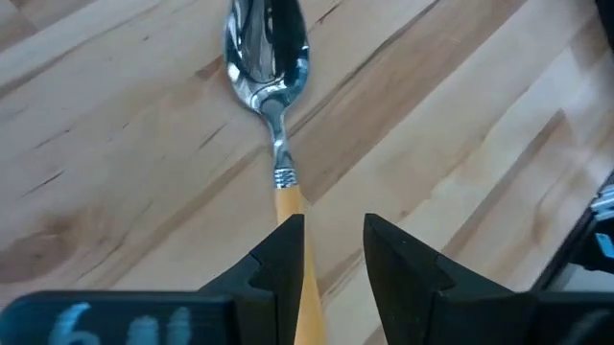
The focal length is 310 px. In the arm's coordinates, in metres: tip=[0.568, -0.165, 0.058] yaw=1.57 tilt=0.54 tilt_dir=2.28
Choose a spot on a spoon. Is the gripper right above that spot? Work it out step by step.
Spoon: at (273, 114)
Spot straight below the gripper: (283, 212)
Gap right in the image ≈ -0.006 m
Gap up in the image ≈ 0.050 m
Image right, in the arm's axes = (cos(yaw), sin(yaw)) = (cos(1.57), sin(1.57)) = (0.001, 1.000)
Image up, in the arm's axes = (-sin(yaw), cos(yaw)) = (-1.000, 0.001)
Move = gap right * image right + gap up * image up = -0.006 * (0.001, 1.000) + 0.050 * (-1.000, 0.001) = (-0.050, -0.006) m
Goal = tip + move = (0.568, -0.165) + (-0.050, -0.006) = (0.518, -0.171) m
Length of the move = sqrt((-0.050)^2 + (-0.006)^2) = 0.050 m
Lined up (within 0.02 m)? 0.050 >= 0.02, so no
